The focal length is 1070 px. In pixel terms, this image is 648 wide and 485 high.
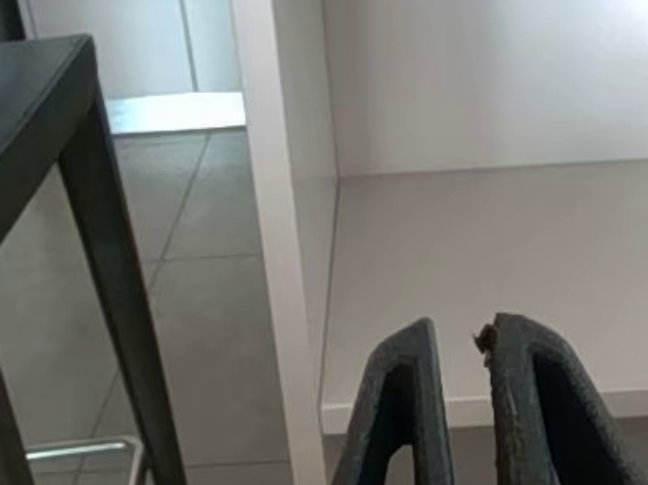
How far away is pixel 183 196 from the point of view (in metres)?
2.076

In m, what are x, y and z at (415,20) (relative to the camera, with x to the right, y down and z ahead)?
(0.067, -0.156, 0.788)

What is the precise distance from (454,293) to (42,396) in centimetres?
96.5

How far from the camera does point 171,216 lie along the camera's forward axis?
6.547ft

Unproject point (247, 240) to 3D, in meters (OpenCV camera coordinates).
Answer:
(-0.126, 0.002, 1.851)

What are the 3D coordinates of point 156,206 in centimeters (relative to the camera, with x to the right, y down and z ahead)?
(-30.6, -6.1, 203.7)

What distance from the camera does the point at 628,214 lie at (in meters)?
0.723

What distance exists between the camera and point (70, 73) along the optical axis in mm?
804

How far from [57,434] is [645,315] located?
0.960 m

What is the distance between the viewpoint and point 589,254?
26.53 inches

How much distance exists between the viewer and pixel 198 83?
2350mm

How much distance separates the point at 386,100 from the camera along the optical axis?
811mm

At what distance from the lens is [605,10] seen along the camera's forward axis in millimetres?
779

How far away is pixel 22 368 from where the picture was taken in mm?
1537

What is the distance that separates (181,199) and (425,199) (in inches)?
52.20

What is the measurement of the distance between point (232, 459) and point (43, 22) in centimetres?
133.2
